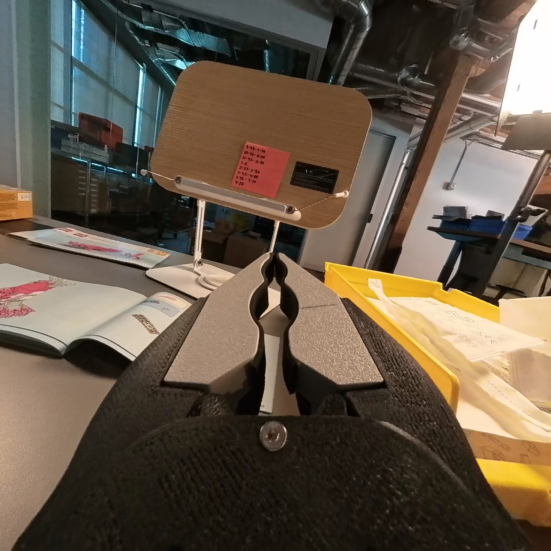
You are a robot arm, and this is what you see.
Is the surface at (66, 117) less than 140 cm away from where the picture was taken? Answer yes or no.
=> no
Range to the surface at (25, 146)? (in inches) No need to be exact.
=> 99 in
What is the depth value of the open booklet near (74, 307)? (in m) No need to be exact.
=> 0.25 m
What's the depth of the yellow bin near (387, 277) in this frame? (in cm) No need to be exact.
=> 39 cm
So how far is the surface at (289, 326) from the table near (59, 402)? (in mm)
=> 179 mm
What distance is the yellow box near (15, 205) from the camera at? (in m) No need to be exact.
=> 0.48 m
